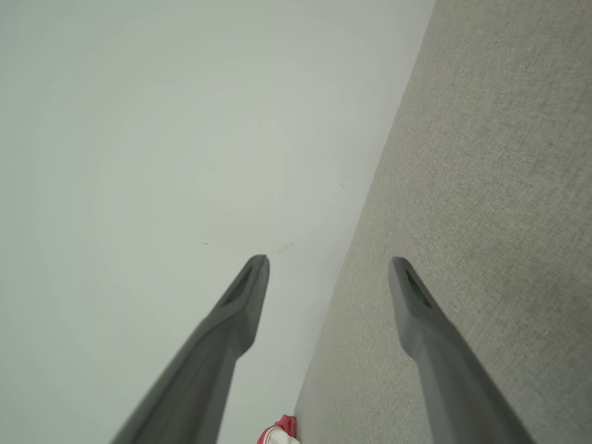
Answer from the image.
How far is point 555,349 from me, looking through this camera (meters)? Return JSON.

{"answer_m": 0.109}

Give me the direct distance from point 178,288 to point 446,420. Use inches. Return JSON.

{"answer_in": 28.0}

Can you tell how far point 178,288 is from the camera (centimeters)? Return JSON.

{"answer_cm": 69.9}

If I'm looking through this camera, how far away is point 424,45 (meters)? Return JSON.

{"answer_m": 0.315}

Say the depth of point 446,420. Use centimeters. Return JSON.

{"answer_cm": 5.8}

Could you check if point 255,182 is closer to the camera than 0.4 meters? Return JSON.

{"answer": false}

